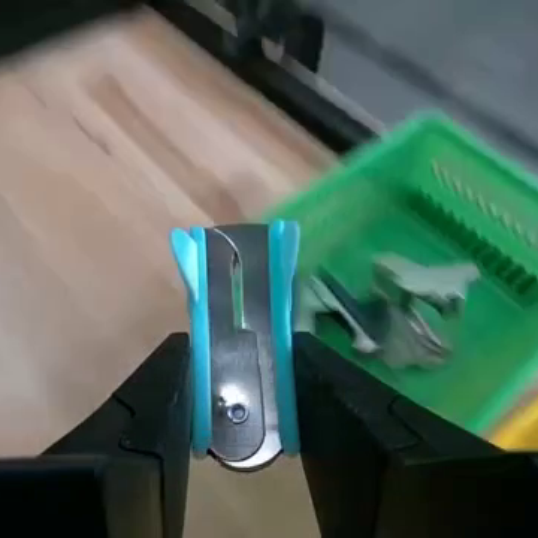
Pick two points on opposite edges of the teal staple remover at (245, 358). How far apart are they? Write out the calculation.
Actual size ≈ 5.3 cm
Edges: (233, 224), (255, 469)
Size in pixels = √((255 − 233)² + (469 − 224)²) = 246 px
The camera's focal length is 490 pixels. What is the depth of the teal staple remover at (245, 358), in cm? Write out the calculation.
Distance from the camera = focal length × actual size ÷ size in pixels = 490 × 5.3 ÷ 246 = 10.6 cm
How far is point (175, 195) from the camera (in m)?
0.296
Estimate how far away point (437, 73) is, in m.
1.740
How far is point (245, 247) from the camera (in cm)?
11.1
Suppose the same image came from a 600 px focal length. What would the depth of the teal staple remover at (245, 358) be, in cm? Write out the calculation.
Distance from the camera = focal length × actual size ÷ size in pixels = 600 × 5.3 ÷ 246 = 12.9 cm
